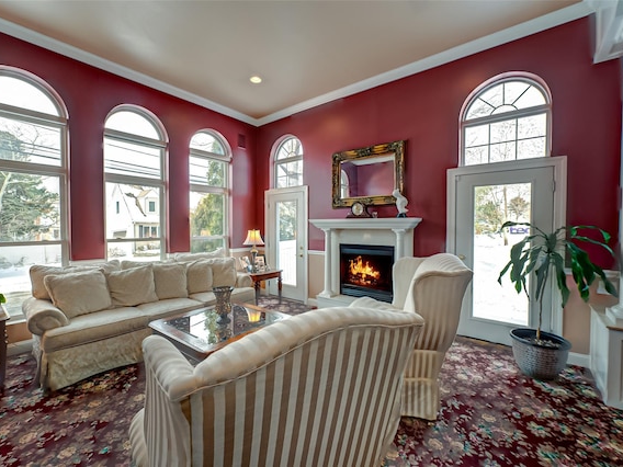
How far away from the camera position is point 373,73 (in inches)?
160

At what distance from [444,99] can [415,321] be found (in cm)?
355

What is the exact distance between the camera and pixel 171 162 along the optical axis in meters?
4.44

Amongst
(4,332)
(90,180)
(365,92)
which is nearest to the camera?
(4,332)

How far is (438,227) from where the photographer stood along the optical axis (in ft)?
12.2

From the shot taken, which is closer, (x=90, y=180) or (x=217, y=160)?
(x=90, y=180)

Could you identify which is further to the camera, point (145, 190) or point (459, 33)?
point (145, 190)

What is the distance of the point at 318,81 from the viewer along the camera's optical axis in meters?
4.23

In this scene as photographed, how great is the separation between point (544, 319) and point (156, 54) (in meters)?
5.32

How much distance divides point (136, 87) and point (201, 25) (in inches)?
65.0

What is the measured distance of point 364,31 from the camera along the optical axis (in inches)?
124

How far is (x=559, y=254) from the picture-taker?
2.71m

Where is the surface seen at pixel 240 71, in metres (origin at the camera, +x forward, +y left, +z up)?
(3.89, 0.97, 2.19)

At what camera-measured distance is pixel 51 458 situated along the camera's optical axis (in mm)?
1632

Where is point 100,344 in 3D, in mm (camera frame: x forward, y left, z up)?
(2556, 1917, -1008)

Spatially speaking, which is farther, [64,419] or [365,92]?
[365,92]

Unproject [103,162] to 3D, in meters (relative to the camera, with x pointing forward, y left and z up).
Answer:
(3.70, 2.73, 0.93)

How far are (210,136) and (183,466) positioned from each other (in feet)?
17.0

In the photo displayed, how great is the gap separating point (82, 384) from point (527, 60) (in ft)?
17.5

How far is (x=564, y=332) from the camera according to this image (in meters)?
3.01

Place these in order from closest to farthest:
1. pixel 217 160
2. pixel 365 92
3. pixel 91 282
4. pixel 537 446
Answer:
pixel 537 446 < pixel 91 282 < pixel 365 92 < pixel 217 160

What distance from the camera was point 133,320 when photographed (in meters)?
2.77

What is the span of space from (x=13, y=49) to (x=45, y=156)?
1.10m
